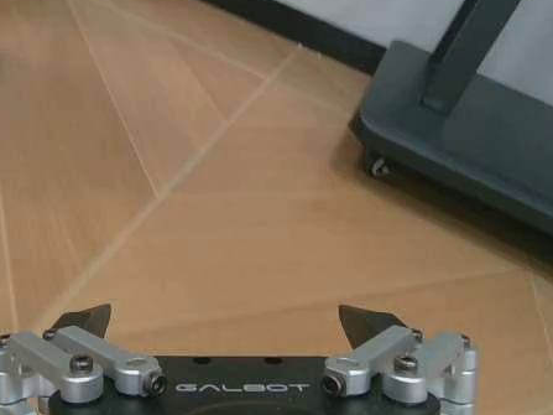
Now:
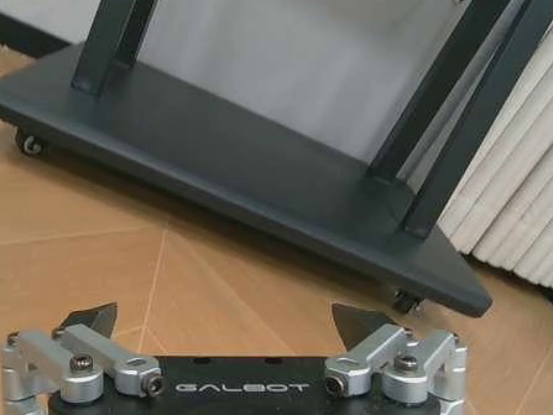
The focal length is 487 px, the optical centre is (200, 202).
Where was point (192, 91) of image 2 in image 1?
[518, 98]
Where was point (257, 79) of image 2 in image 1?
out of view
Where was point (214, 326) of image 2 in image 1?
out of view
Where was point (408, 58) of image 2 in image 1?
out of view
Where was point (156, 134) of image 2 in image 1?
[523, 164]
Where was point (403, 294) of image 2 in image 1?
out of view
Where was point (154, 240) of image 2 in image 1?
[525, 288]
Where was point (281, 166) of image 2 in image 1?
out of view
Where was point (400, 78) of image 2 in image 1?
out of view
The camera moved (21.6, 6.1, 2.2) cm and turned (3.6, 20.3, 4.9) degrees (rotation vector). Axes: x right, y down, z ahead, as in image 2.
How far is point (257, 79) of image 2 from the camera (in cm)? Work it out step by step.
In image 1: out of view, so can't triangulate
Estimated depth ≈ 97.1 cm
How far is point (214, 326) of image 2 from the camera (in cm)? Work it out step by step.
In image 1: out of view, so can't triangulate
Estimated depth ≈ 49.7 cm
